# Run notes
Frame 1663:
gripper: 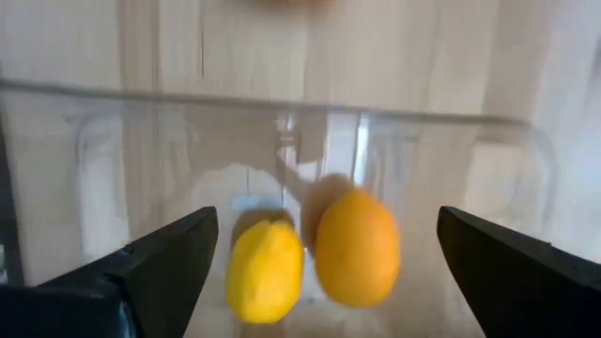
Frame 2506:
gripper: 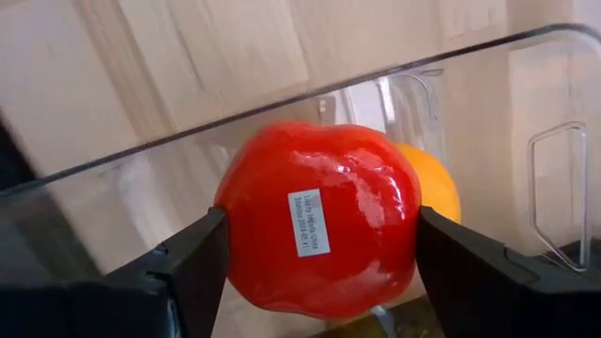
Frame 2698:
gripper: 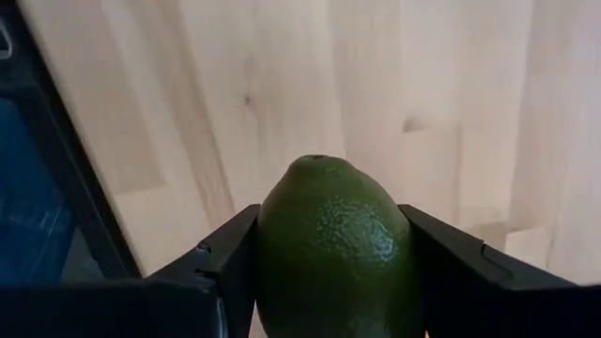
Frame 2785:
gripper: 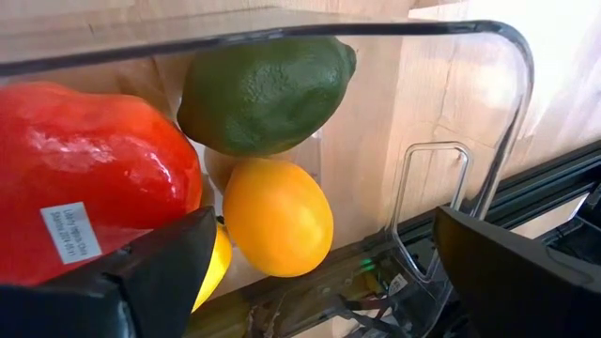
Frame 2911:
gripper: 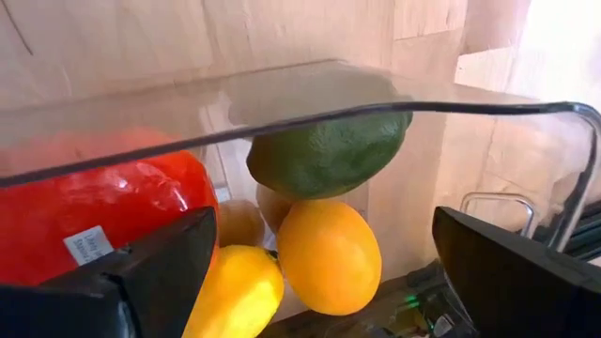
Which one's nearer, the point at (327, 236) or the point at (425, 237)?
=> the point at (327, 236)
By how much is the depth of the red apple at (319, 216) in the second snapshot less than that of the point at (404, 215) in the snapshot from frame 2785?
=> 20cm
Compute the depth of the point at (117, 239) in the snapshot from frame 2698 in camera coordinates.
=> 24cm
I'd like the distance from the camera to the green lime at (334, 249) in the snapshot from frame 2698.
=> 7cm
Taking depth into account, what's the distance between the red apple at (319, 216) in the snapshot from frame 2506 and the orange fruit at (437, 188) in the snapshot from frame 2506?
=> 11cm
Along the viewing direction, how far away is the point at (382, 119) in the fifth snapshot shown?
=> 12cm
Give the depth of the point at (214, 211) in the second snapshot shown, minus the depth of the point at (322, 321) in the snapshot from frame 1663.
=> -16cm
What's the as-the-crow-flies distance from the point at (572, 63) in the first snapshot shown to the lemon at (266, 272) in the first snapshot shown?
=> 29cm
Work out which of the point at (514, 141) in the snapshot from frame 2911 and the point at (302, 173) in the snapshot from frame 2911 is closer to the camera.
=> the point at (302, 173) in the snapshot from frame 2911
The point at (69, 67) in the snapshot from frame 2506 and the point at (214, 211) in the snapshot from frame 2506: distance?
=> 16cm
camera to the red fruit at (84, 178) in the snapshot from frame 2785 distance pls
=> 9cm
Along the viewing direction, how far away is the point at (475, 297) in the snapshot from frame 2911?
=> 9cm
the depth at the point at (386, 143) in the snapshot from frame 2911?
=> 12cm
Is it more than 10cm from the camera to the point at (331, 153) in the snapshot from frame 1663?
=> yes
